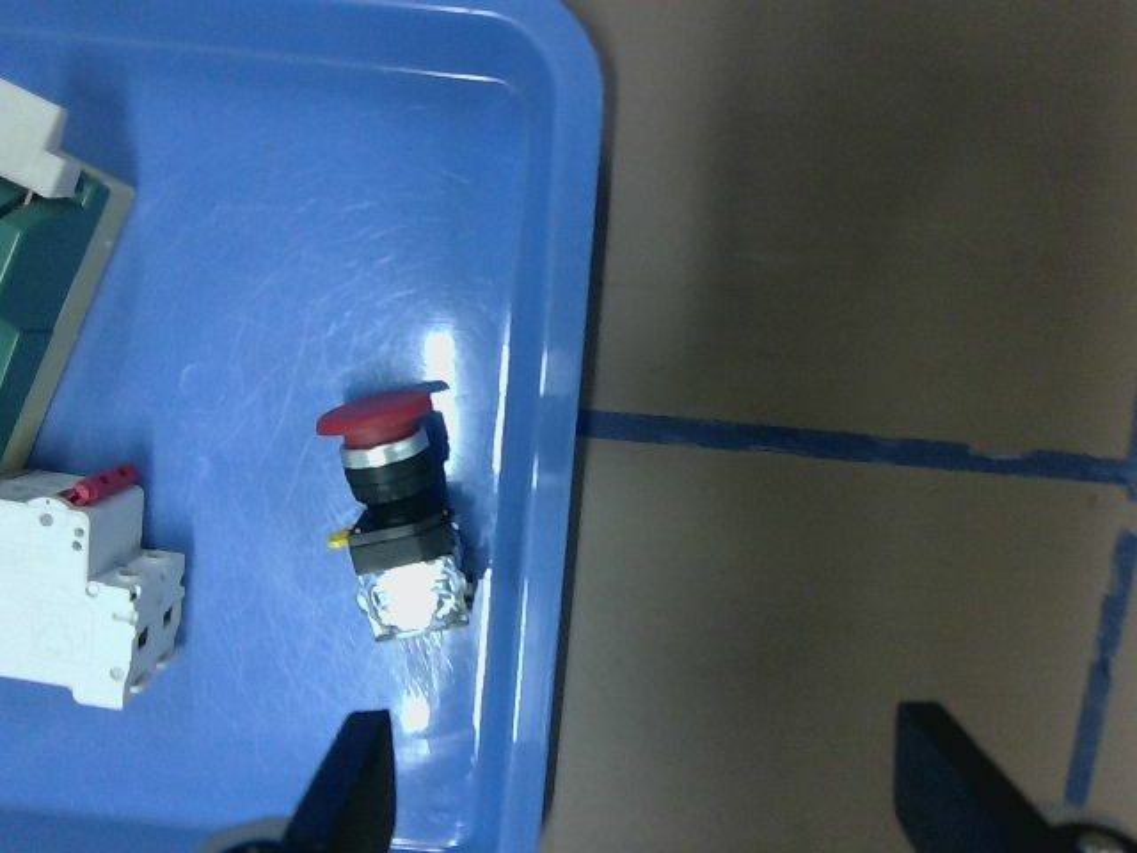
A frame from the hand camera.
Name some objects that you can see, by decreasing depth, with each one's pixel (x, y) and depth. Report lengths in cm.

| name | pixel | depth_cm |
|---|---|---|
| blue plastic tray | [338, 201] | 28.2 |
| white circuit breaker | [91, 612] | 27.0 |
| red emergency stop button | [384, 418] | 26.1 |
| green terminal block | [54, 253] | 25.6 |
| white circuit breaker | [31, 125] | 23.8 |

